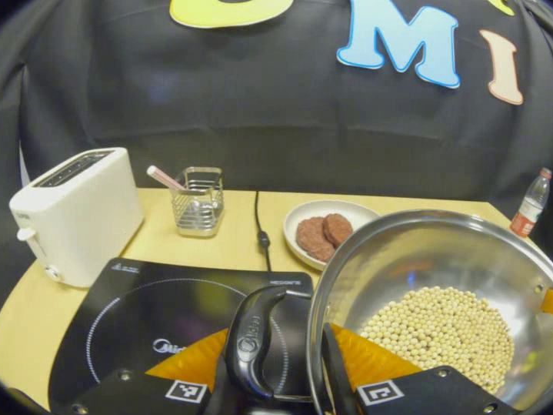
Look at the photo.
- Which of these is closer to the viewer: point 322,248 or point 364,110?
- Point 322,248.
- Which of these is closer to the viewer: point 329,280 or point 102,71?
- Point 329,280.
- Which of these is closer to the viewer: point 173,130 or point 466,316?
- Point 466,316.
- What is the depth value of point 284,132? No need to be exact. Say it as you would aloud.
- Fifty-six centimetres.
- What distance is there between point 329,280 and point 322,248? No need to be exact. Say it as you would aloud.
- Twenty-five centimetres.
